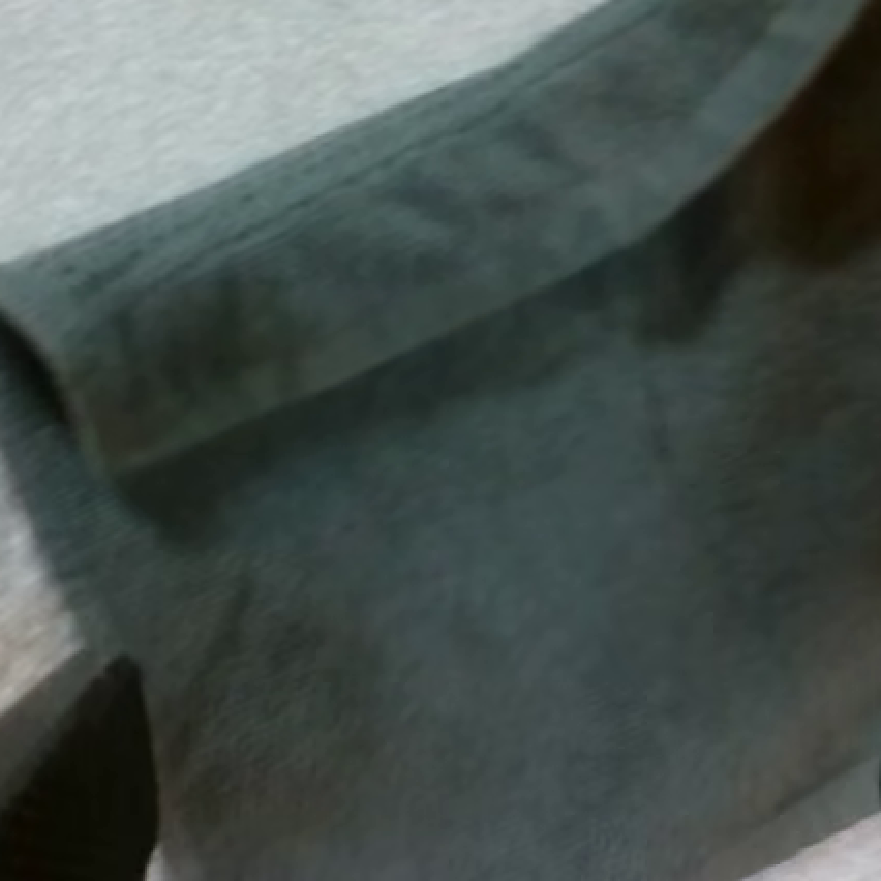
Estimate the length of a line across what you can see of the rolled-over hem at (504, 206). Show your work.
Real span ≈ 5.9 cm
Edges: (447, 88), (542, 285)
Apparent span = sqrt((542 - 447)^2 + (285 - 88)^2) = 219 px
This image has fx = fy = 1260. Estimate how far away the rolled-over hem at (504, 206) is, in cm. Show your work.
Depth = focal length * real span / apparent span = 1260 * 5.9 / 219 = 33.9 cm
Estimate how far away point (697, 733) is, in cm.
31.3
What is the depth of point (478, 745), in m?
0.301
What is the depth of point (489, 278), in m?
0.327
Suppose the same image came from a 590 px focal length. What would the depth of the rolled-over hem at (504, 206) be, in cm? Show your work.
Depth = focal length * real span / apparent span = 590 * 5.9 / 219 = 15.9 cm
